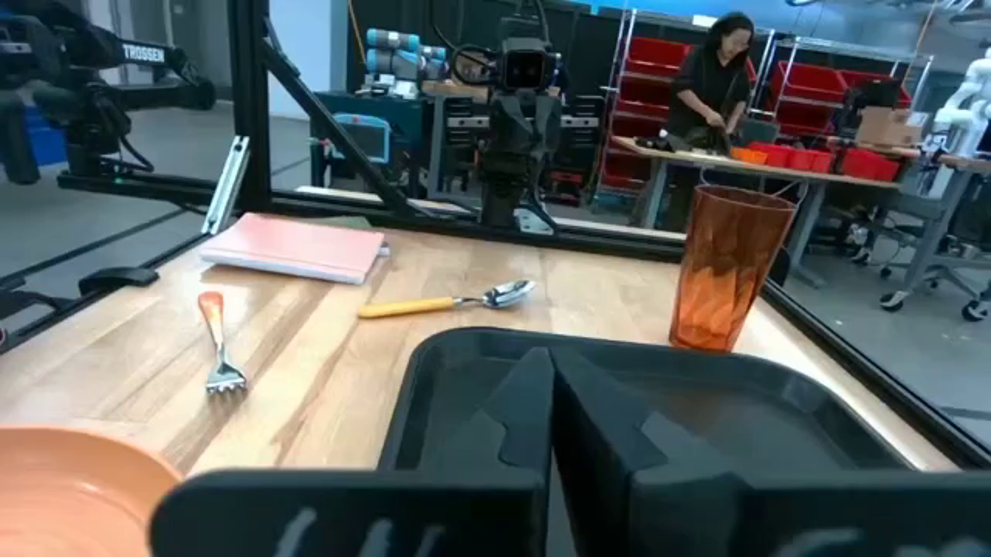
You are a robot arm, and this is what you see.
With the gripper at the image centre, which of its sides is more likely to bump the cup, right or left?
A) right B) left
A
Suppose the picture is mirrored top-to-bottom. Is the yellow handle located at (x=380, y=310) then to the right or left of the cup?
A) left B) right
A
